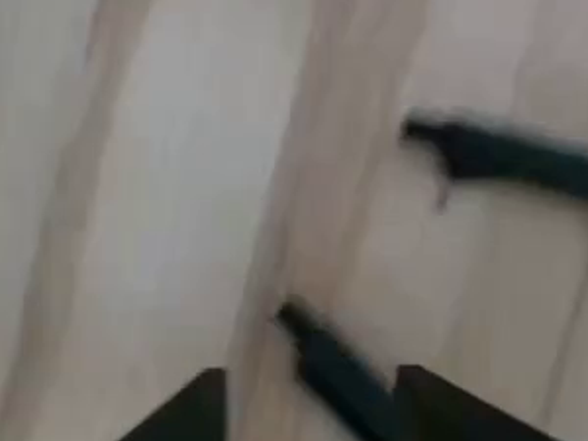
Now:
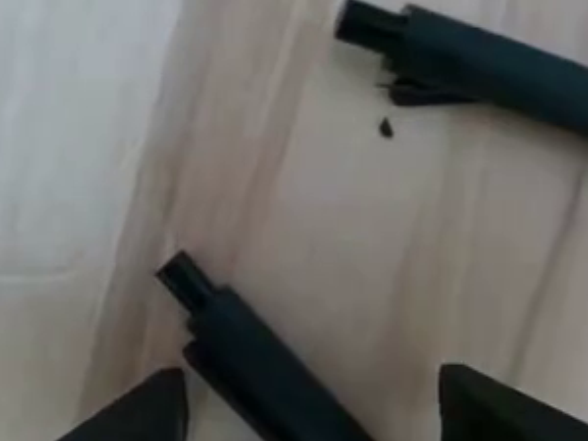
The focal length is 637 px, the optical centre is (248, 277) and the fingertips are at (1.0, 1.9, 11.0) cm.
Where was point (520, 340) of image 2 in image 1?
[556, 367]
